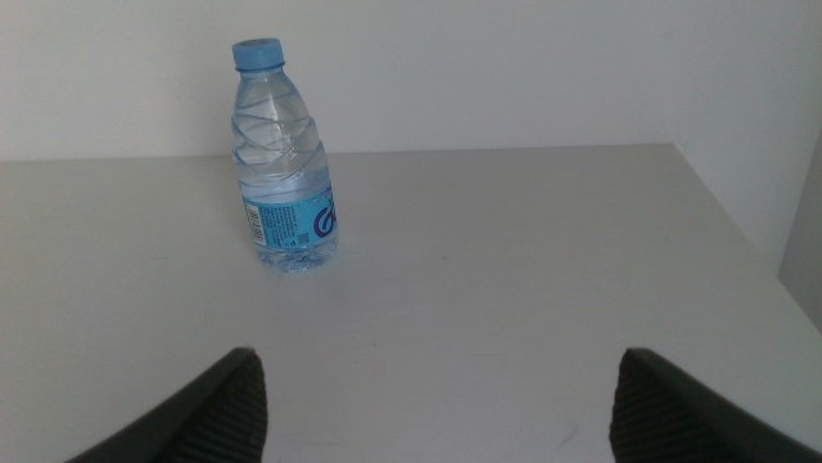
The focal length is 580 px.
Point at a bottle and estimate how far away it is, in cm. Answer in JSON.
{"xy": [280, 162], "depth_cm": 38.5}
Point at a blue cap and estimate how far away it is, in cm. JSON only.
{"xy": [258, 53], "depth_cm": 36.4}
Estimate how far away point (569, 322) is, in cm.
37.1
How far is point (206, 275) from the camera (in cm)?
45.2
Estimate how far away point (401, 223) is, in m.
0.506
